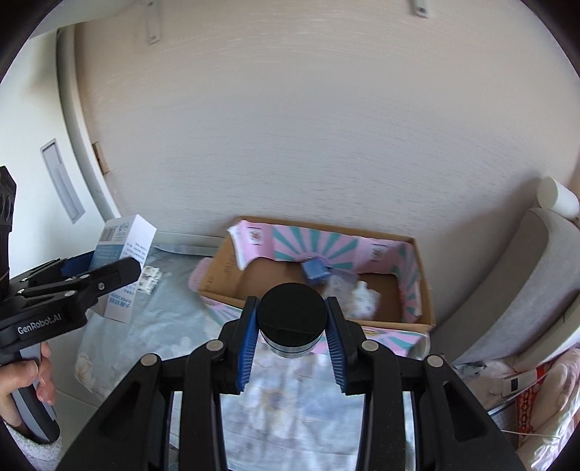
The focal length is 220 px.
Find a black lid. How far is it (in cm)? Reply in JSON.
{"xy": [291, 320], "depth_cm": 10.1}
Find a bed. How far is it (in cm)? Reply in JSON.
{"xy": [152, 326], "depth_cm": 35.4}
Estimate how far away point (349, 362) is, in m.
0.070
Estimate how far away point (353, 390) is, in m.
0.064
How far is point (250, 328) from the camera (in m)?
0.092
